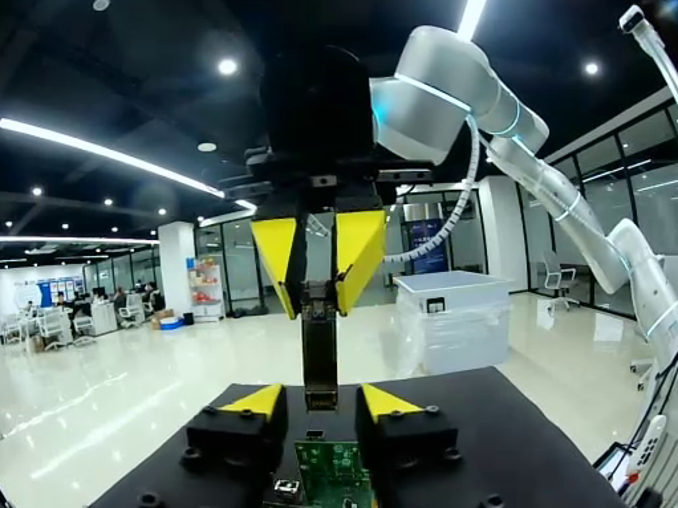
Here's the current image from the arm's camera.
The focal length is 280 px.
### Can you tell me whether point x=207, y=125 or the optical module located at x=320, y=346 is closer to the camera? Tell me briefly.
The optical module located at x=320, y=346 is nearer the lens.

### Camera-to-point x=389, y=369 range? No need to be exact. Tell me briefly.
Roughly 2.5 m.

### Quick one: depth of point x=495, y=108? No need to be exact. Tell me briefly.
It's about 0.3 m away.

### Guess how far point x=543, y=155 is from the lens. No need to be exact. Tell me briefly.
Estimated at 3.7 m.

### Report the depth value at point x=92, y=308. No need to be exact. Tell me briefly.
4.0 m or so.

### What's the depth of point x=185, y=154 in this frame? No need to be exact. Tell me briefly.
About 3.1 m from the camera.

### What distance is there between point x=389, y=369 and the optical module located at x=320, y=346? No need to be exact. Tell me briefly.
roughly 2.7 m

### what depth is point x=143, y=210 at
No need to be exact. Tell me briefly.
Looks like 4.5 m.

